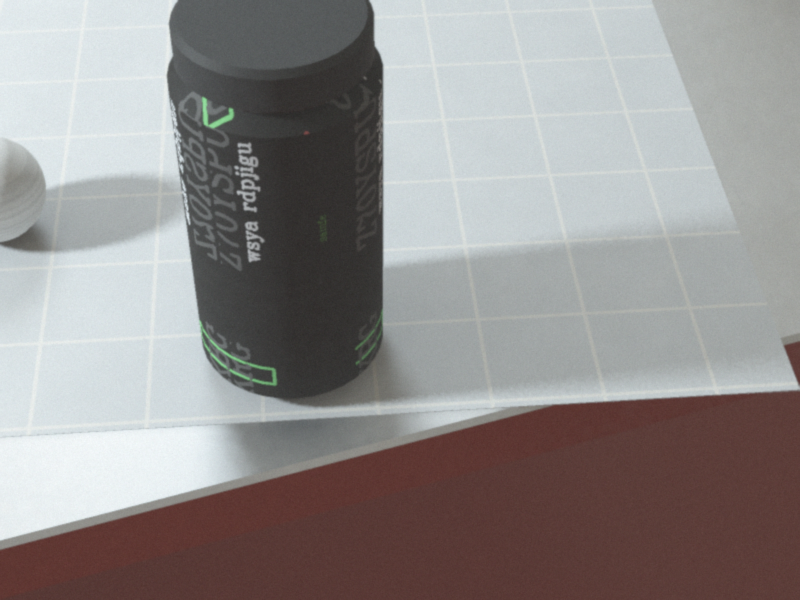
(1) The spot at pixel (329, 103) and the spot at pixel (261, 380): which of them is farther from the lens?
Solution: the spot at pixel (261, 380)
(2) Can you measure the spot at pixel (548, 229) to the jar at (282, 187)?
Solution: 16.4 cm
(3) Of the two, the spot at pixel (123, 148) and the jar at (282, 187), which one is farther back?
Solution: the spot at pixel (123, 148)
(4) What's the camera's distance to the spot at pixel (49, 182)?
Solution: 55.4 cm
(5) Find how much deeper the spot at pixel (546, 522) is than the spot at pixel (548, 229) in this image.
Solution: 73.8 cm
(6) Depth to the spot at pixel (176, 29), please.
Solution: 39.1 cm
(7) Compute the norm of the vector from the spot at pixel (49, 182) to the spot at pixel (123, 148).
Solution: 3.4 cm
